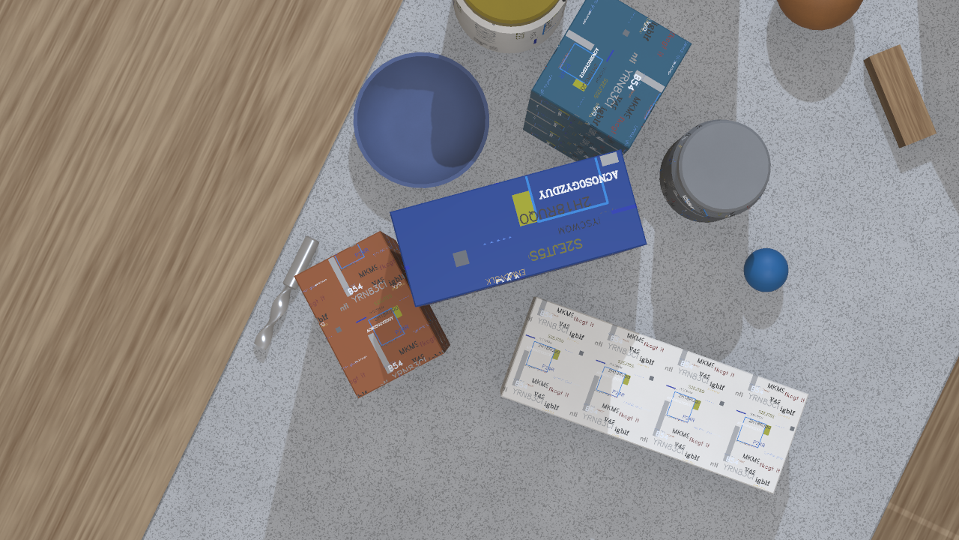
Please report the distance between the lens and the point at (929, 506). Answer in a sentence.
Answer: The camera is 181.7 cm from the point at (929, 506).
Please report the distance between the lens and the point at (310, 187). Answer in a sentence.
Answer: The camera is 182.9 cm from the point at (310, 187).
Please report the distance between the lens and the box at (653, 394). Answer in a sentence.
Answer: The camera is 103.3 cm from the box at (653, 394).
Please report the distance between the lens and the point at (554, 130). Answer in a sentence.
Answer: The camera is 100.9 cm from the point at (554, 130).
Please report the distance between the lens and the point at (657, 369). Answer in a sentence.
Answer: The camera is 103.3 cm from the point at (657, 369).
